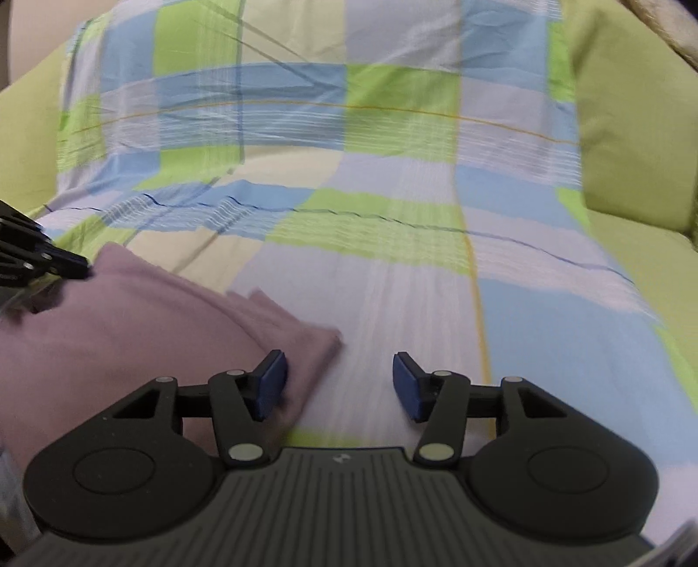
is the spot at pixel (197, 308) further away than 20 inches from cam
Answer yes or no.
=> No
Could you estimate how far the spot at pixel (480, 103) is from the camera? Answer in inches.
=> ~15.7 inches
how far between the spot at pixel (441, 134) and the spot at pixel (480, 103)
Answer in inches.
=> ~3.2 inches
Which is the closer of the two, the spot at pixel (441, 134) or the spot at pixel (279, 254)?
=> The spot at pixel (279, 254)
